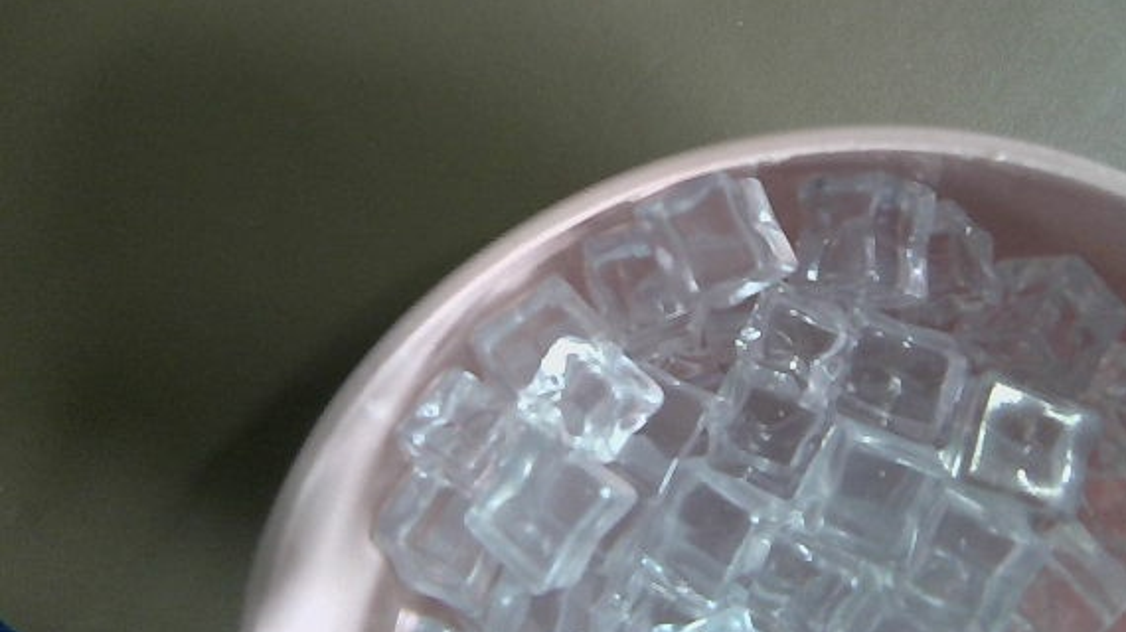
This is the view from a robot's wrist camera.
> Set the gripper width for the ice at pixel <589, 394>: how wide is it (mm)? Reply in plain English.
A gripper closing on the ice at pixel <589, 394> needs an opening of about 23 mm.
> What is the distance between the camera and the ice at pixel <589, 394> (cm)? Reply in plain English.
The distance from the camera to the ice at pixel <589, 394> is 17.7 cm.
